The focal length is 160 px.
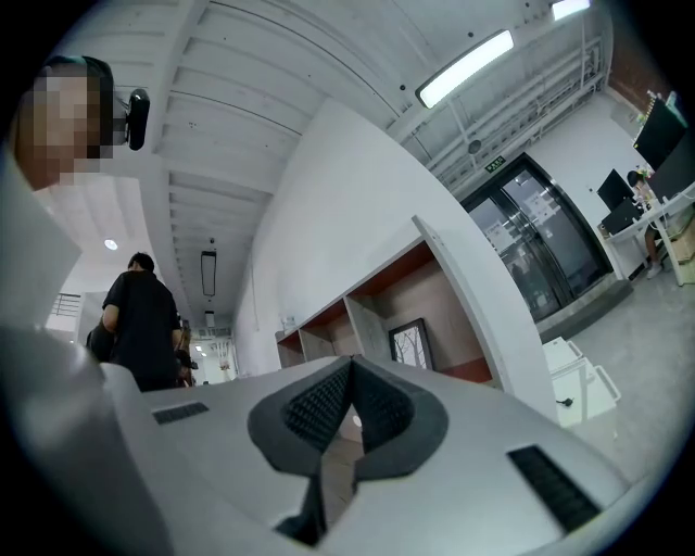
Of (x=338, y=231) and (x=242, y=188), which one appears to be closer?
(x=338, y=231)

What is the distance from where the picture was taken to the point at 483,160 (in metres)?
1.642

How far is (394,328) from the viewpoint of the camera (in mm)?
446

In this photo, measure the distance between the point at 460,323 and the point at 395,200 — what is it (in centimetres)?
38.6

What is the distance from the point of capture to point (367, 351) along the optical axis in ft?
1.209

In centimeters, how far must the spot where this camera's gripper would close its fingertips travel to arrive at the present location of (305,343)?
54.3

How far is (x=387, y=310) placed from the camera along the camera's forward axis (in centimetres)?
47.9

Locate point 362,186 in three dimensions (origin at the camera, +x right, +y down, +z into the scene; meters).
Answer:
(0.047, -0.345, 0.576)

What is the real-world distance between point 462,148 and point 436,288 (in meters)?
2.311

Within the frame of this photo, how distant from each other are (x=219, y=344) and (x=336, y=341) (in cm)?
515.5

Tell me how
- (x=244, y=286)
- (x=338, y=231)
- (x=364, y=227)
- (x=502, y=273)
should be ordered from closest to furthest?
(x=502, y=273) → (x=364, y=227) → (x=338, y=231) → (x=244, y=286)

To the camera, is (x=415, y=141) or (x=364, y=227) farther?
(x=415, y=141)

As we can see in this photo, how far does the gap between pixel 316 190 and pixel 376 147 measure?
0.415 metres

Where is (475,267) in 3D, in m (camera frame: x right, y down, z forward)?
(0.272, -0.020, 0.306)

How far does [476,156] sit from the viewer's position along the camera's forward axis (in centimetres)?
165.4

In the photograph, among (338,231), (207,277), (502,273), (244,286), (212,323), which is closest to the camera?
(502,273)

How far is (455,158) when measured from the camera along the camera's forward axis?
1608 millimetres

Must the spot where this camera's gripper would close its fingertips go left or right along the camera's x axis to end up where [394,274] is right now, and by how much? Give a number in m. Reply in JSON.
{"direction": "right", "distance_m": 0.117}

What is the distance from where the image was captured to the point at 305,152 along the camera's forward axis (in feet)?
3.418

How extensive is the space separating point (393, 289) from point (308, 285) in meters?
0.475

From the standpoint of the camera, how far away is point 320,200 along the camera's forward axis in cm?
79.1

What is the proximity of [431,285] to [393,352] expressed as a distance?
0.206 m

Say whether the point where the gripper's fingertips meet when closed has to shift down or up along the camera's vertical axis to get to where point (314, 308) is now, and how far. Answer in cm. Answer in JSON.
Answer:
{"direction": "down", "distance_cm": 9.9}

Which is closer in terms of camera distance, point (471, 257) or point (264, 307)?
point (471, 257)

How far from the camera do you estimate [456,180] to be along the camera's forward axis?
2.177m

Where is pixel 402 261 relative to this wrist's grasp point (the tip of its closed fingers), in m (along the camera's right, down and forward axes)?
(0.118, -0.086, 0.229)

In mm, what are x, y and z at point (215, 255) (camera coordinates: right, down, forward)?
(-1645, -259, 1670)
